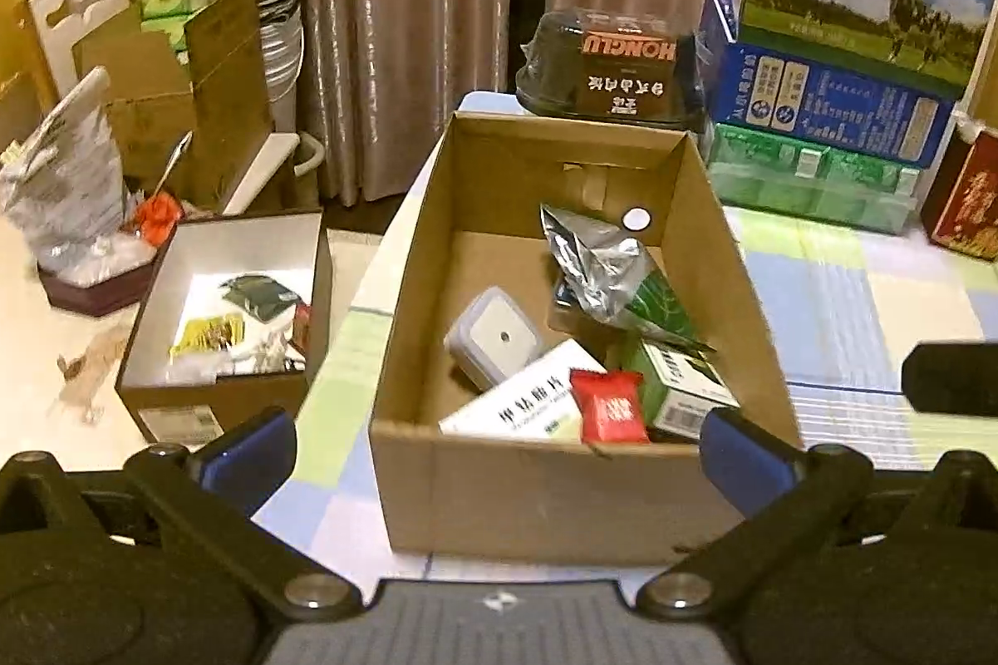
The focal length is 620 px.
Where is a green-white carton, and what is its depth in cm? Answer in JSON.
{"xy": [678, 386], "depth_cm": 35.1}
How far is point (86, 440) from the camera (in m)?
0.668
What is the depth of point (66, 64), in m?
1.006
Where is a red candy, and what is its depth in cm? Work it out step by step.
Location: (609, 407)
Endpoints: (578, 408), (641, 405)
Size in the image = sqrt((641 - 578)**2 + (408 - 405)**2) = 63 px
Real size ~ 3.9 cm
Distance = focal length * real size / size in the image = 620 * 3.9 / 63 = 38.4 cm
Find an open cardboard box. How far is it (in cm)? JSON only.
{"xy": [578, 482], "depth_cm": 27.9}
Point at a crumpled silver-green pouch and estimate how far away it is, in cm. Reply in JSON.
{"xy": [616, 274], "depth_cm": 43.9}
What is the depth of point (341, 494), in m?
0.374
